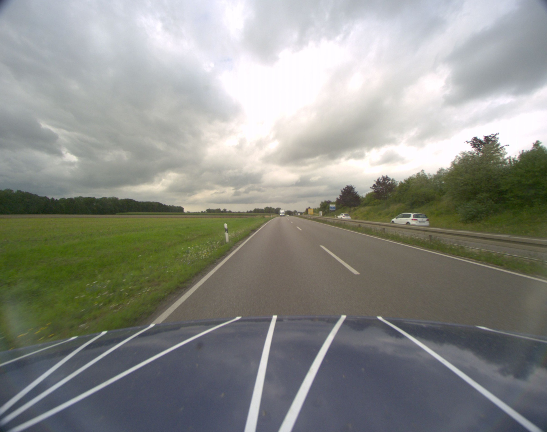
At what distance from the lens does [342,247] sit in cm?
919

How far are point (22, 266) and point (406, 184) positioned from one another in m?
57.0

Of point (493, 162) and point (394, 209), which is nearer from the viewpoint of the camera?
point (493, 162)

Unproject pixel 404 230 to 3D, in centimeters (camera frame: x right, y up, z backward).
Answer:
(661, -72, -1026)

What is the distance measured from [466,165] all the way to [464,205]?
4.68m

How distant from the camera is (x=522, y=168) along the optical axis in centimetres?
1845

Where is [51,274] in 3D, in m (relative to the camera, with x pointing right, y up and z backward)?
(-5.91, -1.56, -5.50)

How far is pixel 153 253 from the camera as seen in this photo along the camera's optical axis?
28.8 feet

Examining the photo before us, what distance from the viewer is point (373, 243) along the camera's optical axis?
1013 centimetres

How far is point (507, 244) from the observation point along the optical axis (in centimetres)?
550

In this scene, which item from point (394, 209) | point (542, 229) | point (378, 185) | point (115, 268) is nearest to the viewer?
point (115, 268)

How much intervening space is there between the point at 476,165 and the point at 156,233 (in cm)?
3174

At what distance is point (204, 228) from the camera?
17770mm

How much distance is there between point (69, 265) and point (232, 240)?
6633mm

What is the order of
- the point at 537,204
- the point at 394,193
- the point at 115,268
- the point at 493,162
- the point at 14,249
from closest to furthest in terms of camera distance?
the point at 115,268
the point at 14,249
the point at 537,204
the point at 493,162
the point at 394,193

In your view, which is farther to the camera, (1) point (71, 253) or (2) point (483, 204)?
(2) point (483, 204)

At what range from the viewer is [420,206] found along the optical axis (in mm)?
34135

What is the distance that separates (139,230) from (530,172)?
107 feet

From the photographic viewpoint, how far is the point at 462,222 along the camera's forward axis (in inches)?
878

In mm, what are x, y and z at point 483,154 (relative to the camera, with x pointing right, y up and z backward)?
(22555, 6593, -21604)

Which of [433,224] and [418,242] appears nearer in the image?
[418,242]

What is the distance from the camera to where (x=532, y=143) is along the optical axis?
2012cm

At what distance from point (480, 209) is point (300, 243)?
22545mm
